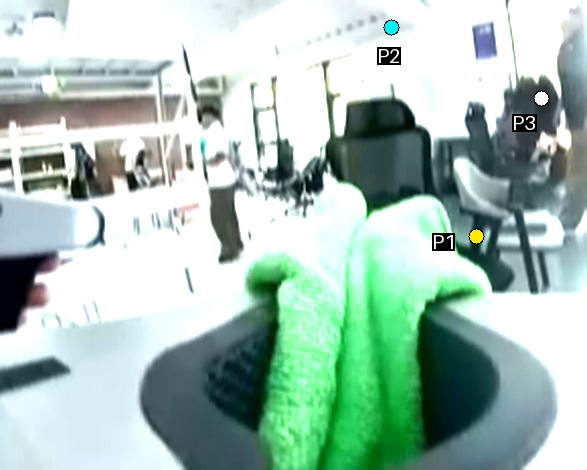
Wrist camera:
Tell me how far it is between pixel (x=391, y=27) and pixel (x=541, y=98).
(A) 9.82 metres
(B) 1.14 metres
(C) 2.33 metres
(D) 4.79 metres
(C) 2.33 metres
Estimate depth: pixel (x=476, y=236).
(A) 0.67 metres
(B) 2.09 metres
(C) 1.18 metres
(C) 1.18 metres
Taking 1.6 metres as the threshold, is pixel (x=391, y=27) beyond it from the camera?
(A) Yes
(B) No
(A) Yes
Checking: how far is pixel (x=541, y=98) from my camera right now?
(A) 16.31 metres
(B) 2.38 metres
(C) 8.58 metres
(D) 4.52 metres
(B) 2.38 metres
